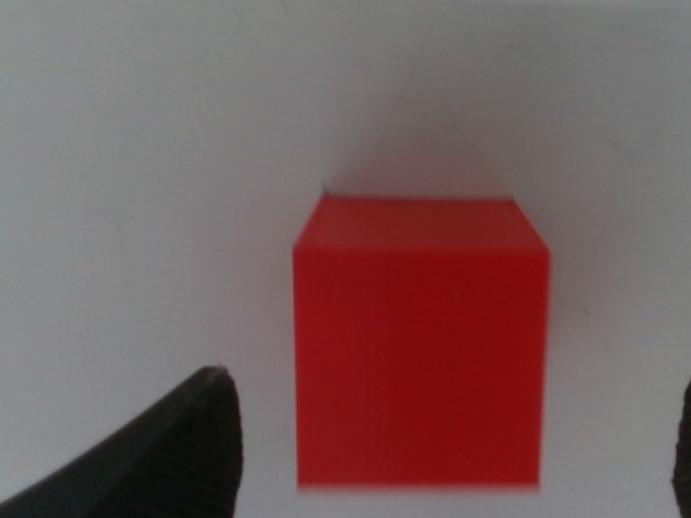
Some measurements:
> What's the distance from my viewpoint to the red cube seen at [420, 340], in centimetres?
14.6 centimetres.
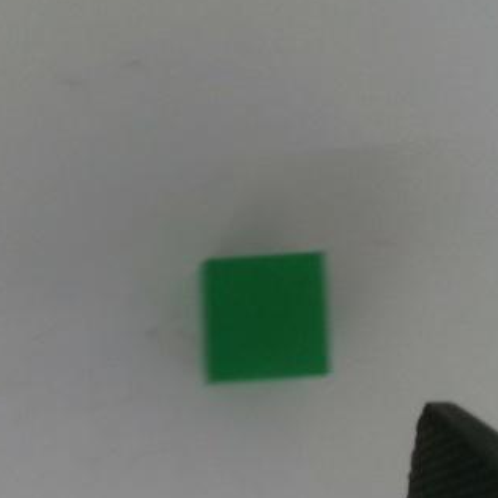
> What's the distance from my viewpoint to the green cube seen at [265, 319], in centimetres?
31.5 centimetres.
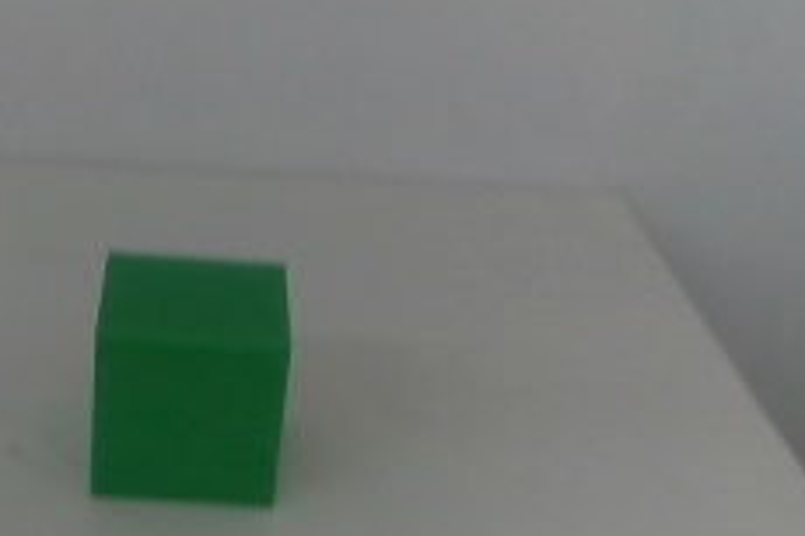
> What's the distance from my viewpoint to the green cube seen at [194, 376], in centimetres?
41.6 centimetres.
